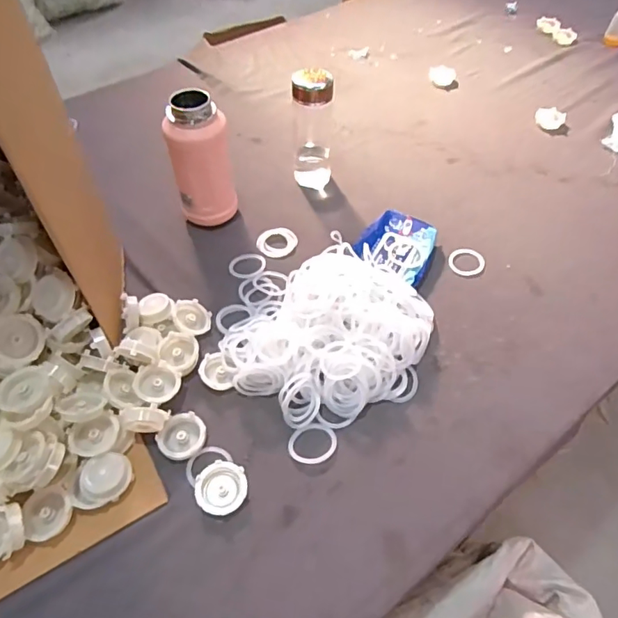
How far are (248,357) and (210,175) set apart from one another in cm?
32.4

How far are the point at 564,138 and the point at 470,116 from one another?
20.4 centimetres

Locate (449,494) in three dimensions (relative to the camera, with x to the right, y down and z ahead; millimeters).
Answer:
(166, 218, 592)

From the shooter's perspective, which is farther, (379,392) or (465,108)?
(465,108)

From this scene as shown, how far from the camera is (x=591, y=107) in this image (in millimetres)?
1148

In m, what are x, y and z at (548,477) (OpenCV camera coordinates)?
(0.653, 0.461, 1.374)

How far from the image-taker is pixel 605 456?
53.76 inches

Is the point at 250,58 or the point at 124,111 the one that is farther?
the point at 250,58

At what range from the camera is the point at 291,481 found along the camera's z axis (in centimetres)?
60.7

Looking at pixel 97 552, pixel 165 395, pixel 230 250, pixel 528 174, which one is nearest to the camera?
pixel 97 552

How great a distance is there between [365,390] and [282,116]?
73.3 centimetres

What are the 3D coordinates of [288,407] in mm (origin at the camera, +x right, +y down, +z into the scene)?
(-27, 128, 657)

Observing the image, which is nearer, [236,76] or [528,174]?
[528,174]

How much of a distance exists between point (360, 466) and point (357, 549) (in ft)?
0.312

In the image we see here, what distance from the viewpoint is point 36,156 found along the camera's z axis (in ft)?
1.707

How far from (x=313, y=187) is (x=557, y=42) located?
36.45 inches

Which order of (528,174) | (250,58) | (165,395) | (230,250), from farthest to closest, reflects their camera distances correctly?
1. (250,58)
2. (528,174)
3. (230,250)
4. (165,395)

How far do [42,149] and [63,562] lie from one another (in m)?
0.451

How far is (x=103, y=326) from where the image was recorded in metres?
0.673

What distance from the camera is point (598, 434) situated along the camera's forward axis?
1.402 metres

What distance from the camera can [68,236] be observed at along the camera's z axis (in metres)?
0.585

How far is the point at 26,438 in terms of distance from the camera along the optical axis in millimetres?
573

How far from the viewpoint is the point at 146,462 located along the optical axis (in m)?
0.618
